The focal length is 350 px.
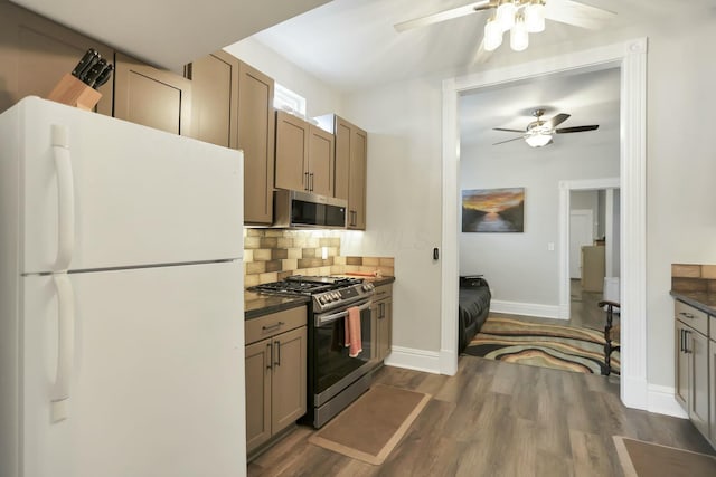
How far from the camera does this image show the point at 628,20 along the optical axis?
2.60 meters

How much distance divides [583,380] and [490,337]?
4.40 ft

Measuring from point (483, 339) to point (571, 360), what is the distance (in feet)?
3.20

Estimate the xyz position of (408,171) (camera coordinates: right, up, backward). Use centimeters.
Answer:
(51, 67, -351)

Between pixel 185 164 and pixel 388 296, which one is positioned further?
pixel 388 296

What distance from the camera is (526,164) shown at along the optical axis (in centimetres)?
566

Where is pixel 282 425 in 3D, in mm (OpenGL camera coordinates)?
(-448, -1108, -2082)

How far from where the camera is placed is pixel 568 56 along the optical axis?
285 centimetres

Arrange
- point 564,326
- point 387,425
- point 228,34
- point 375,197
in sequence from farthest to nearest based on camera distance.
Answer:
point 564,326 → point 375,197 → point 387,425 → point 228,34

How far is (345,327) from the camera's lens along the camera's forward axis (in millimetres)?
2562

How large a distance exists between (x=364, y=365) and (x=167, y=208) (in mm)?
2149

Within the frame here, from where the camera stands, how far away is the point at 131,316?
1.08 meters

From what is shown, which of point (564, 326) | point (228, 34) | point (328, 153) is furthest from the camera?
point (564, 326)

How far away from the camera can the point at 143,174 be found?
111 cm

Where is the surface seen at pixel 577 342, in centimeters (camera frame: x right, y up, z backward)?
(266, -126, -425)

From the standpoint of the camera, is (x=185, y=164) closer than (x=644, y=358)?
Yes

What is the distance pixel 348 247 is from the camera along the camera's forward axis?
382 cm

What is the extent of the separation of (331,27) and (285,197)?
135 centimetres

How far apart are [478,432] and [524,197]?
4339mm

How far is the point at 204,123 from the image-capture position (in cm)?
195

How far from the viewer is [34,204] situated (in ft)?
2.93

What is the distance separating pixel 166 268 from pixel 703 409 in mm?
2873

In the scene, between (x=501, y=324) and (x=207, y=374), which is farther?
(x=501, y=324)
